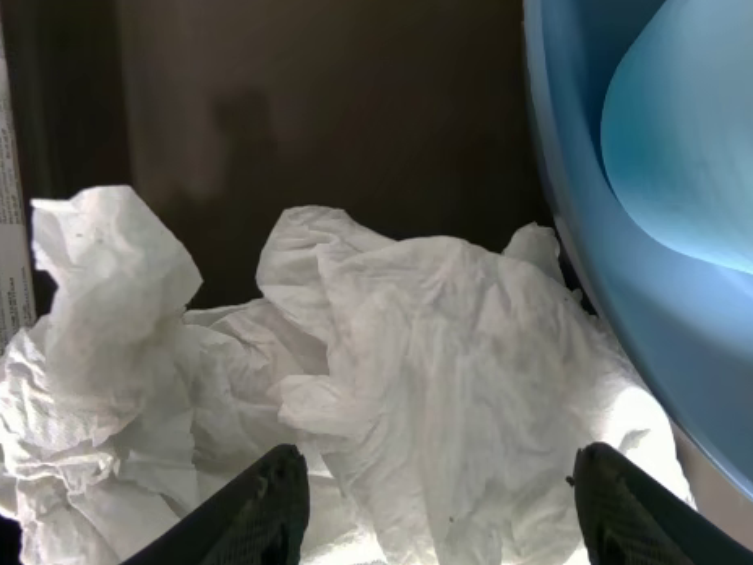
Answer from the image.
Measured left/right from the fingertips, the white tissue at pixel x=352, y=346 sits 1.6 centimeters left.
In this camera frame, the fingers aim at the white tissue at pixel x=352, y=346 once they move up.
The white tissue at pixel x=352, y=346 lies ahead of the gripper tips, along the gripper axis, by 1.9 centimeters.
